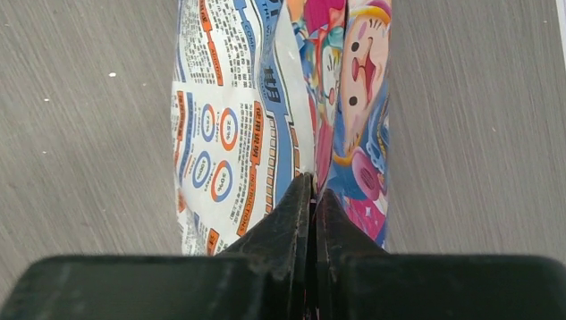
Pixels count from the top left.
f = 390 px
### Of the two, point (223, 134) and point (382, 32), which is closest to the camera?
Point (382, 32)

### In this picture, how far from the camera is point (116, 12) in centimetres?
37.5 centimeters

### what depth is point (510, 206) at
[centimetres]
48.5 centimeters

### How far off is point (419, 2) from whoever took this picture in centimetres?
41.5 centimeters

